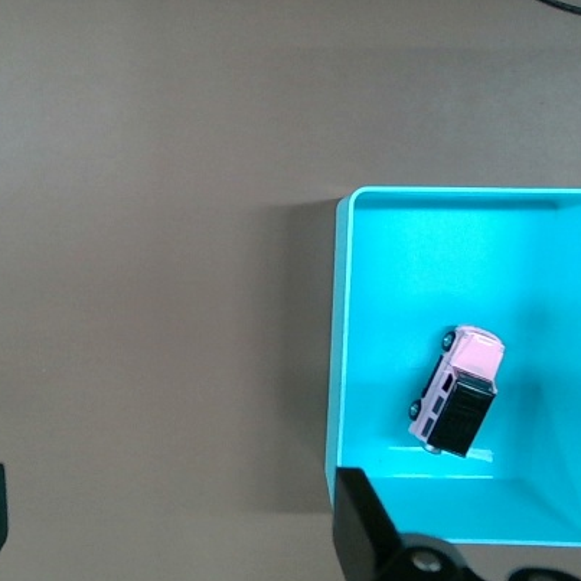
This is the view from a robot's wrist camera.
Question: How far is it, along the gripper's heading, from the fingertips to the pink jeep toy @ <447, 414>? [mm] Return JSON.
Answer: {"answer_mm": 327}

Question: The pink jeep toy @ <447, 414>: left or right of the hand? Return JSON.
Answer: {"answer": "right"}

